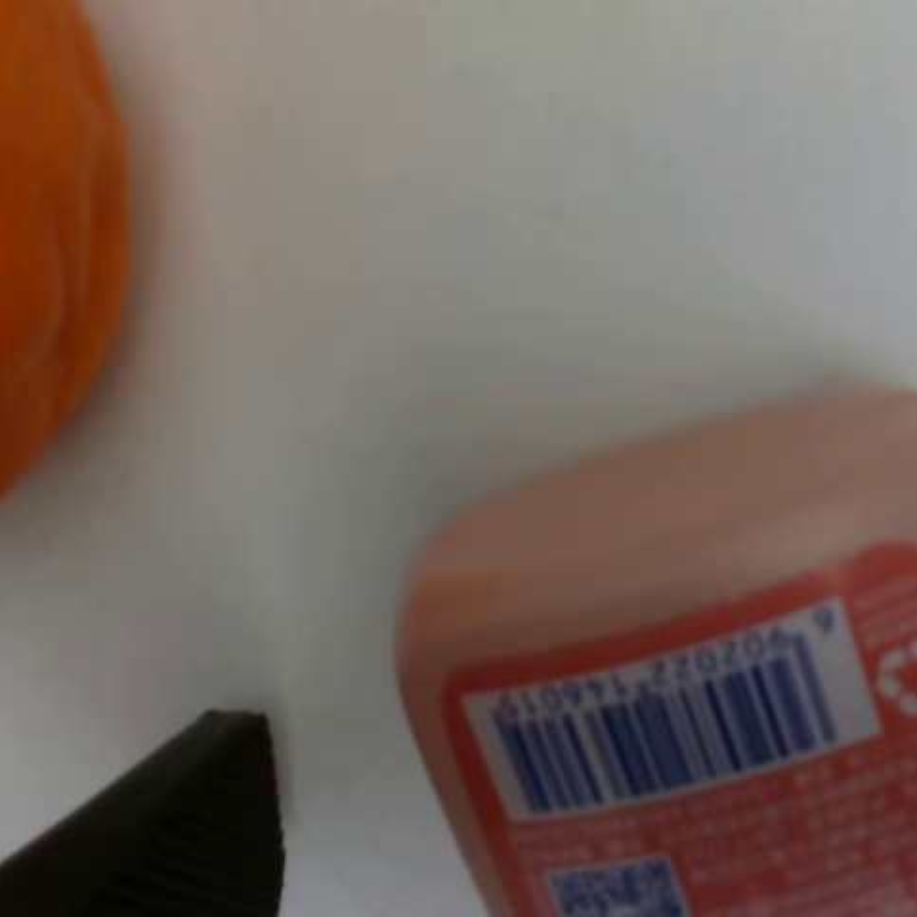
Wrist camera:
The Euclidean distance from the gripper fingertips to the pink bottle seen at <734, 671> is 3.2cm.
